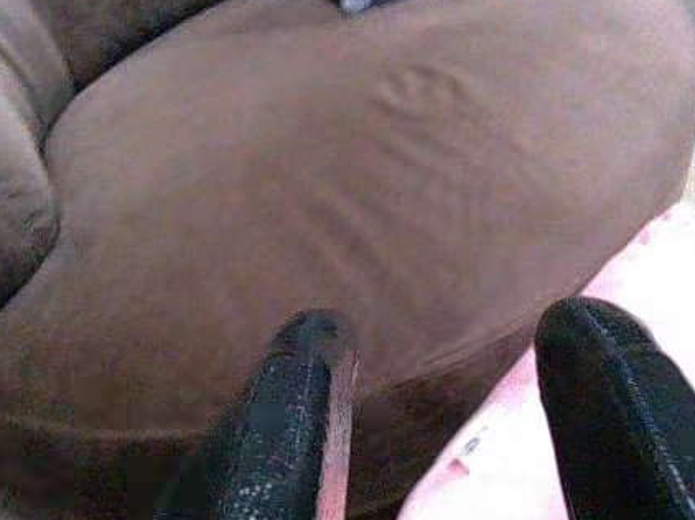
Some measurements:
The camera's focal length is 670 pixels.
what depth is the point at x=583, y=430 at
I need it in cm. 8.0 cm
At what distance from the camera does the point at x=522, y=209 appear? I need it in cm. 41.0 cm
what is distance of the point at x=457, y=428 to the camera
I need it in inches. 16.3 in
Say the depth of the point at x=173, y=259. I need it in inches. 16.3 in
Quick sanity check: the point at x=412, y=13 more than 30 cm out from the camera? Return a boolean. true
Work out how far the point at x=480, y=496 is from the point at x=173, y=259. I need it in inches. 8.9 in
